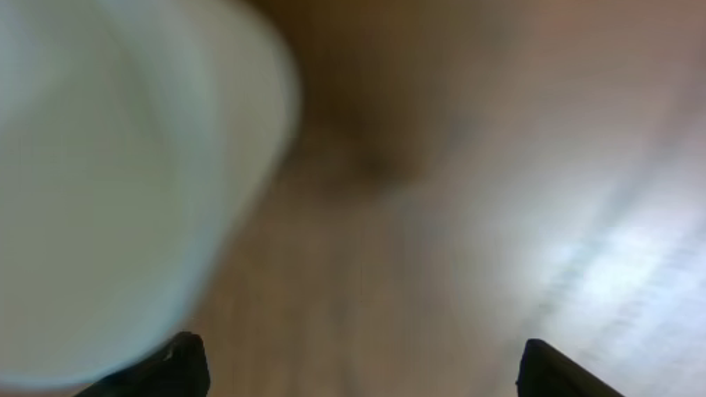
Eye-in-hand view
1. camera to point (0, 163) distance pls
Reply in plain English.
Close to 6.2 inches.
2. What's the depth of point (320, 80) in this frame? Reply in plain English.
It's 5.2 inches away.
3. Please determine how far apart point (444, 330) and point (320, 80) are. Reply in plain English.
It's about 3.6 inches.
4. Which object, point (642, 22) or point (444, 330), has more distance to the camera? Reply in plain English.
The farther one is point (444, 330).
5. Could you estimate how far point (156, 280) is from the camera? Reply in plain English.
Its depth is about 6.4 inches.
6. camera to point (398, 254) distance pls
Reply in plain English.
Estimated at 5.8 inches.
